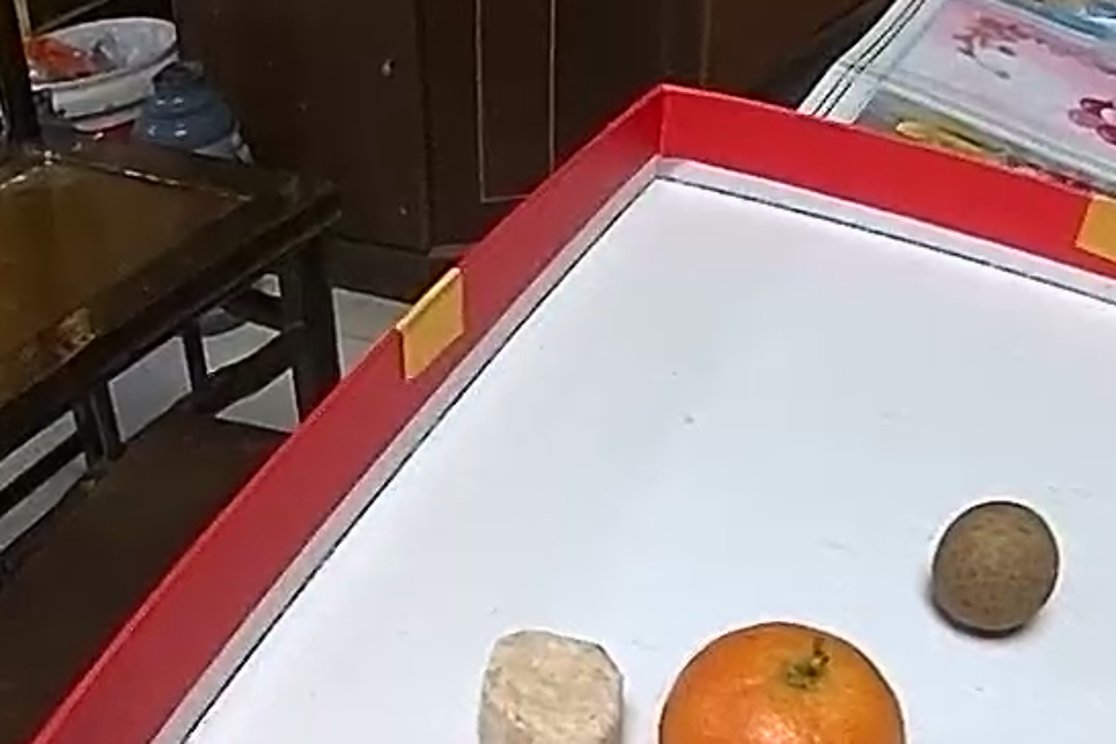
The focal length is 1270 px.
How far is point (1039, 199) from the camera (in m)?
0.301
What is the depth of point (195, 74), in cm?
141.8
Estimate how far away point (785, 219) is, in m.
0.313
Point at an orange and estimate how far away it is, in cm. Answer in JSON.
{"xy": [779, 720], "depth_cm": 15.8}
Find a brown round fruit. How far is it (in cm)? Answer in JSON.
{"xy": [996, 563], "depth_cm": 20.1}
